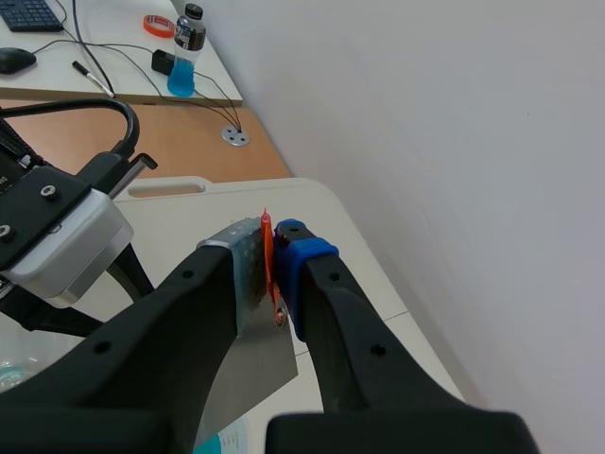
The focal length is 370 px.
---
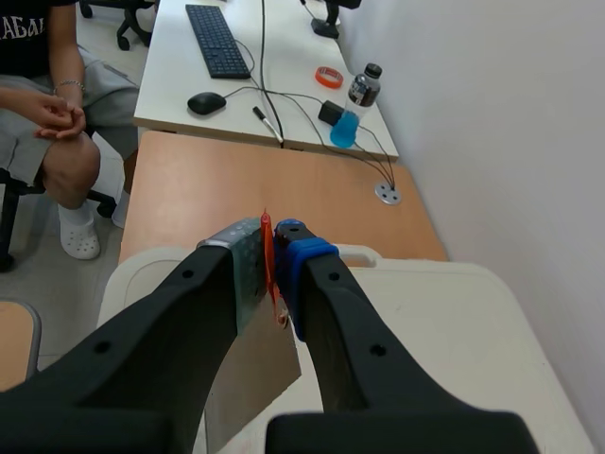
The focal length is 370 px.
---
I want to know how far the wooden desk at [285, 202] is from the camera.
815 mm or so.

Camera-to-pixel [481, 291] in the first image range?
The camera is 593 mm from pixel [481, 291] in the first image.

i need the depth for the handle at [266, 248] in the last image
About 121 mm from the camera.

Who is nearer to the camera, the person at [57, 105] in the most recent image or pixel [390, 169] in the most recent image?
Should be the person at [57, 105] in the most recent image.

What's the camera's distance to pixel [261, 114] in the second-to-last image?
Somewhere near 1038 mm.

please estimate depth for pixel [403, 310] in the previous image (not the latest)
Around 531 mm.

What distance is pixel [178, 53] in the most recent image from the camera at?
I'd estimate 1027 mm.

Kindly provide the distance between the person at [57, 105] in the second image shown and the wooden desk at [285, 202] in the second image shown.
The distance is about 551 mm.

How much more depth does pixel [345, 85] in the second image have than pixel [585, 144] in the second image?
Pixel [345, 85] in the second image sits 608 mm further back.

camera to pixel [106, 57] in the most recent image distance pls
Estimated at 2005 mm.

